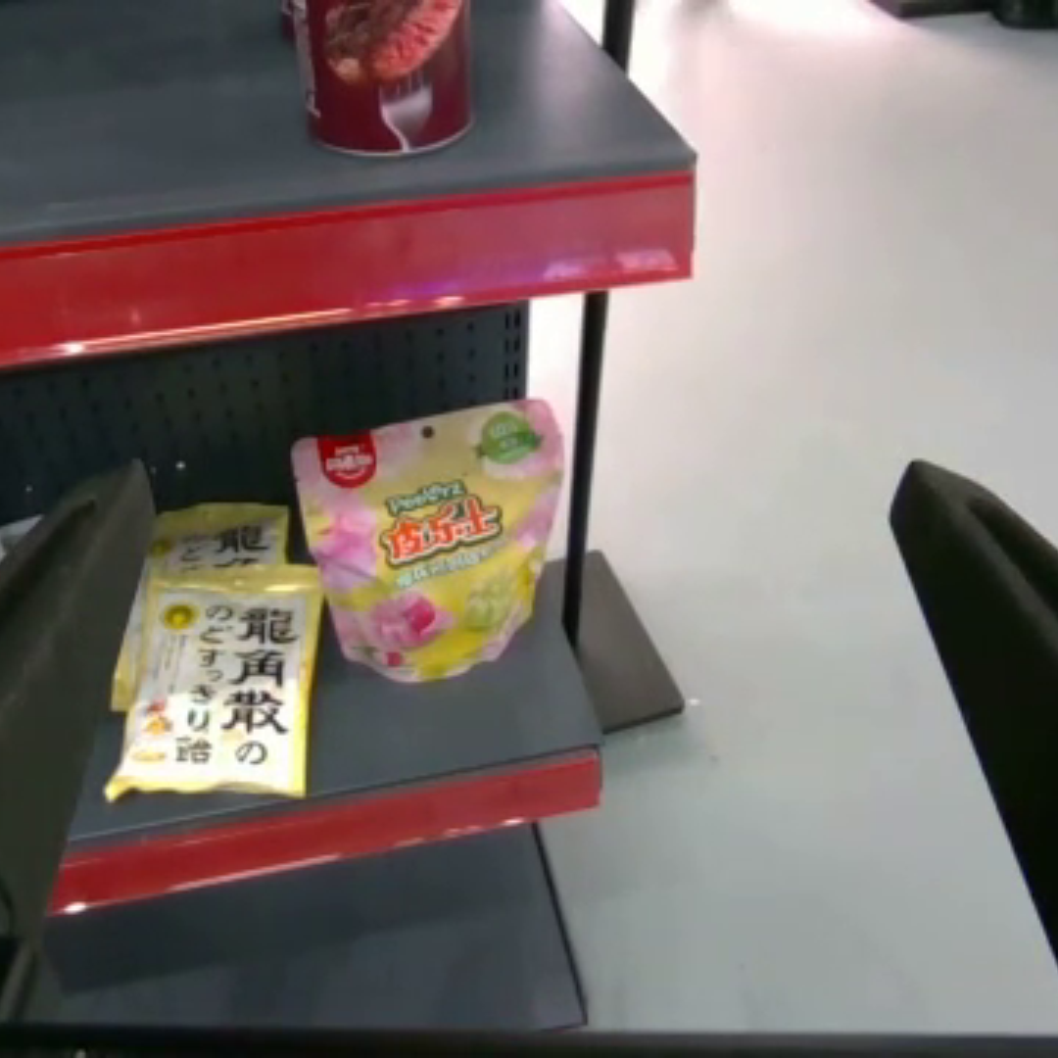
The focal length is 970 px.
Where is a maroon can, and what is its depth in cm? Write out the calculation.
Location: (383, 48)
Edge pixels: (304, 77), (468, 77)
Size in pixels = 468 - 304 = 164 px
Actual size ~ 6.1 cm
Distance = focal length * actual size / size in pixels = 970 * 6.1 / 164 = 36.1 cm
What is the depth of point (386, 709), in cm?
69.9
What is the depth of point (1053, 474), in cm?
168.2
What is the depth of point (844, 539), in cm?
155.6
